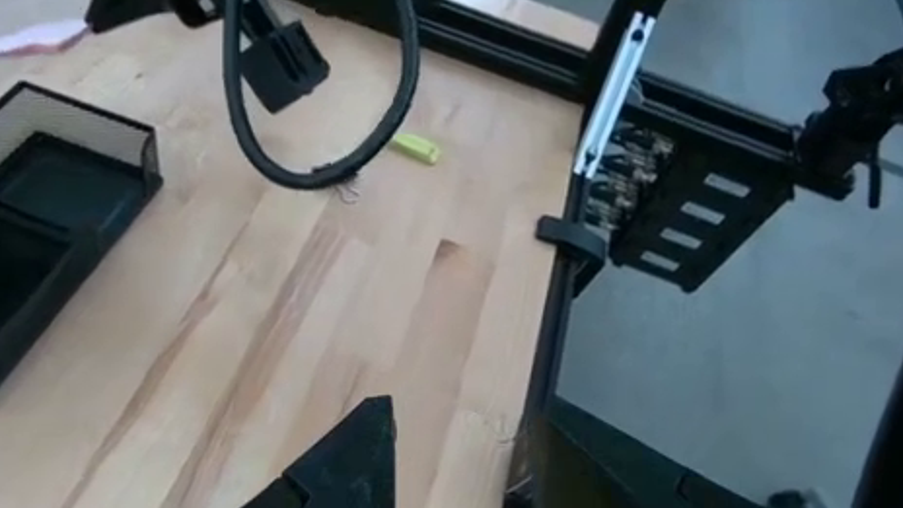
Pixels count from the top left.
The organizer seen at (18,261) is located 15.5 inches from the end effector's fingertips.
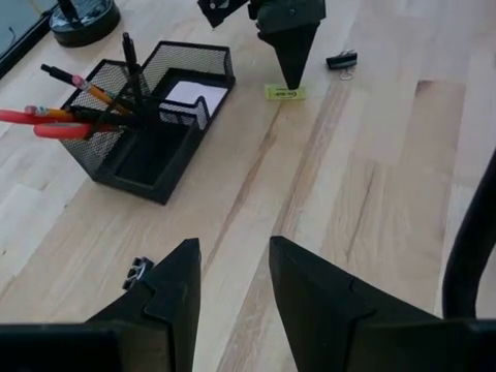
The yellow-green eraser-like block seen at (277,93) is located 13.9 inches from the end effector's fingertips.
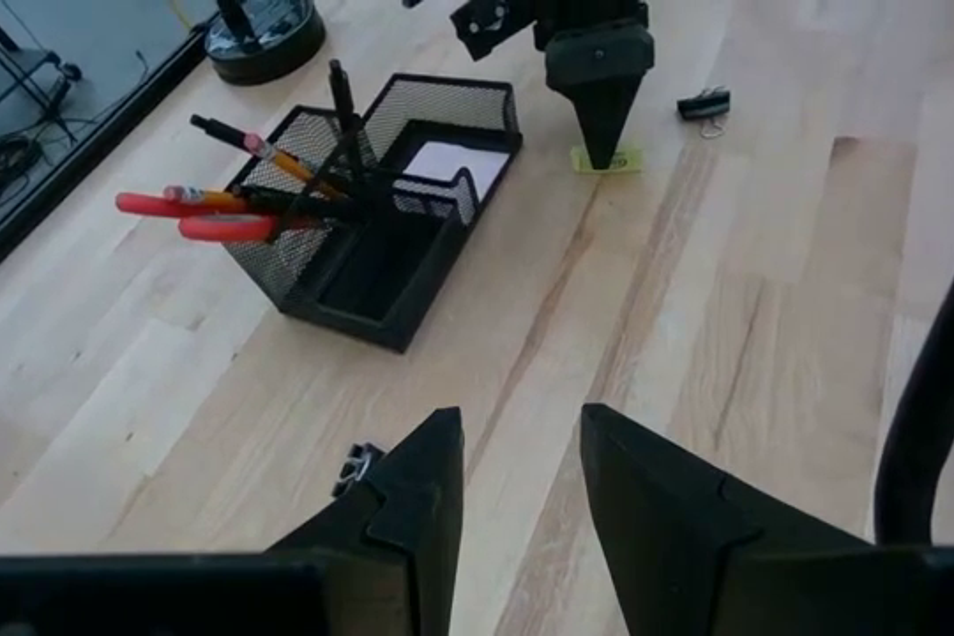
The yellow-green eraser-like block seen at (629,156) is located 14.1 inches from the end effector's fingertips.
